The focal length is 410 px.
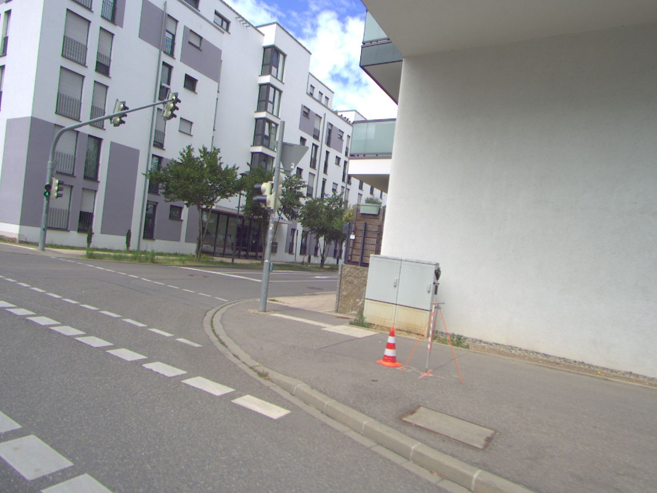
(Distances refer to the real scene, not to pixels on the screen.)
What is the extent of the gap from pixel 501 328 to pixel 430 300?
1642mm

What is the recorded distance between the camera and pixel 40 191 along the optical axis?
68.3ft

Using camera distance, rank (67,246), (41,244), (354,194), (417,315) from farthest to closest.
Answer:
(354,194)
(67,246)
(41,244)
(417,315)

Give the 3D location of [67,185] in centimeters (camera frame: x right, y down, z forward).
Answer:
(-1393, -314, 2203)

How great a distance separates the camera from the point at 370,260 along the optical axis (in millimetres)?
10279

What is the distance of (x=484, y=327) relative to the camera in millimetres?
8654

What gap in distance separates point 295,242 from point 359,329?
32.1 meters

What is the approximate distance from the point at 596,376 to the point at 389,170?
6.34 m

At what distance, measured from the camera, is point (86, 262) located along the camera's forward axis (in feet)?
52.6

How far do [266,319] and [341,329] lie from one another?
1.59m

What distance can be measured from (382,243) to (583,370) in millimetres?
4936

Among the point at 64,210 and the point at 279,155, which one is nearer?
the point at 279,155

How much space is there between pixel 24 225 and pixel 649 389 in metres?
24.7

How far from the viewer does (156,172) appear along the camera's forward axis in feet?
72.0

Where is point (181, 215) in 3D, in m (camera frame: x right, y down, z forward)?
(-10.22, -2.07, 28.44)

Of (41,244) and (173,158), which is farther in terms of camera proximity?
(173,158)

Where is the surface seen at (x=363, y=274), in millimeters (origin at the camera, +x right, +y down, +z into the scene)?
(885, 675, 10173)

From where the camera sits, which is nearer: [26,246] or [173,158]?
[26,246]

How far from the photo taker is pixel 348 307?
10.3 m

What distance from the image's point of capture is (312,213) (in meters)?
32.8

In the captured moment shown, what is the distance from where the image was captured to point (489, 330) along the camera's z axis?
28.2 ft

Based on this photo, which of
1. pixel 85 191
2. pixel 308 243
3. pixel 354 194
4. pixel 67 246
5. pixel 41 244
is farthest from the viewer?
pixel 354 194

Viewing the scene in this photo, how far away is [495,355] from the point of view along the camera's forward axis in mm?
7358
